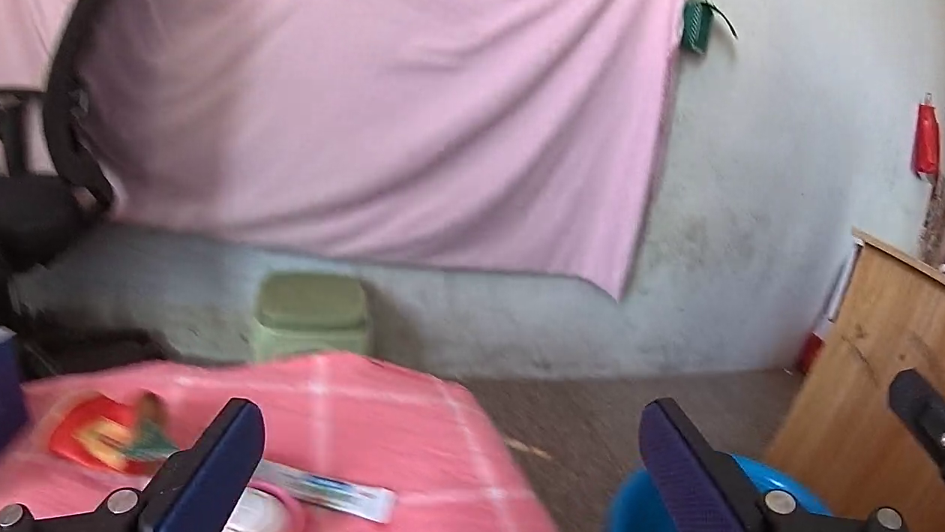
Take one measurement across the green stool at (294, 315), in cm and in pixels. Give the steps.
Actual span ≈ 23.5 cm
Edge pixels: (252, 318), (368, 310)
Apparent span = √((368 − 252)² + (318 − 310)²) = 116 px
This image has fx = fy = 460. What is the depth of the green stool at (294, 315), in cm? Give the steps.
Depth = focal length × actual span / apparent span = 460 × 23.5 / 116 = 93.2 cm
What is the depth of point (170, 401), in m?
0.28
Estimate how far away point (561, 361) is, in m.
1.34
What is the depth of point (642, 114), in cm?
101.3
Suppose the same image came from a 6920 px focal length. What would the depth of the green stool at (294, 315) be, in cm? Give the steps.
Depth = focal length × actual span / apparent span = 6920 × 23.5 / 116 = 1401.9 cm
